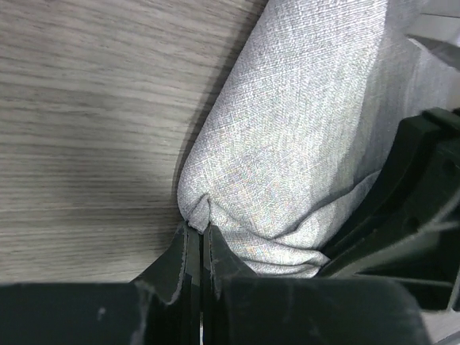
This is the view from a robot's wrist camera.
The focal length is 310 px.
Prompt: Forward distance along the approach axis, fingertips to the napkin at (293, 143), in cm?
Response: 4.0

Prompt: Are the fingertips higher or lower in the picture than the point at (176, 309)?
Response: higher

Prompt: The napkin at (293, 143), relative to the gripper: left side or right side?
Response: right

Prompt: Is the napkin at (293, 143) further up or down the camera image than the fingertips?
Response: up

